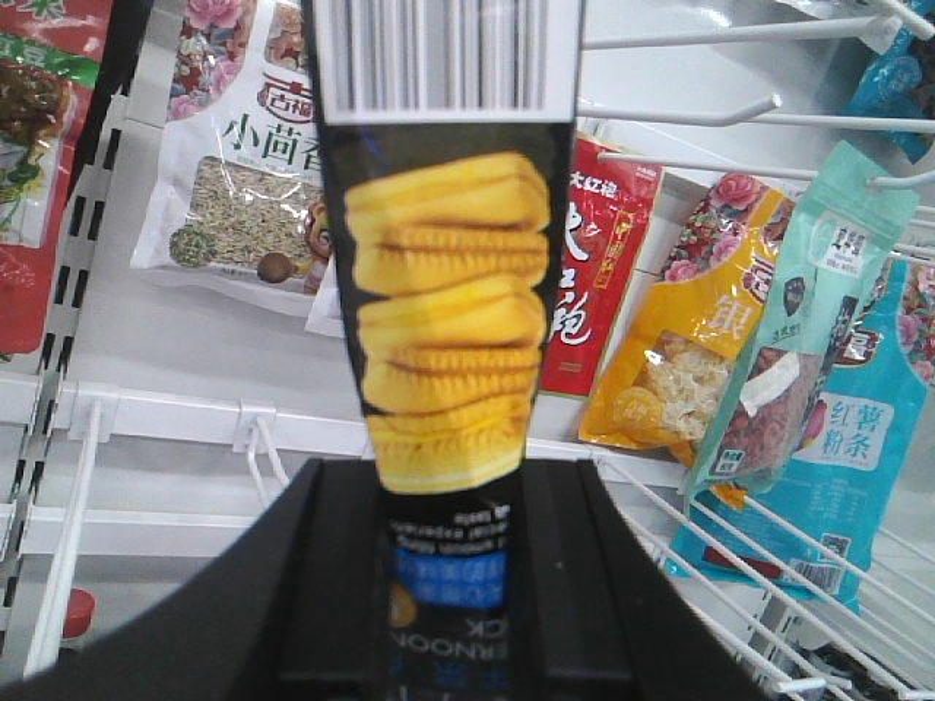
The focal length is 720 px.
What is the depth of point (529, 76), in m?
0.076
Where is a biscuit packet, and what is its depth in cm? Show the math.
Pixel: (845, 227)
Opposite edges: (716, 484), (877, 165)
Apparent span = √((877 - 716)² + (484 - 165)²) = 357 px
Physical span ≈ 17.5 cm
Depth = focal length × physical span / apparent span = 720 × 17.5 / 357 = 35.3 cm
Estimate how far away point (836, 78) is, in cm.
69.7
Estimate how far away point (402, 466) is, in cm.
9.3
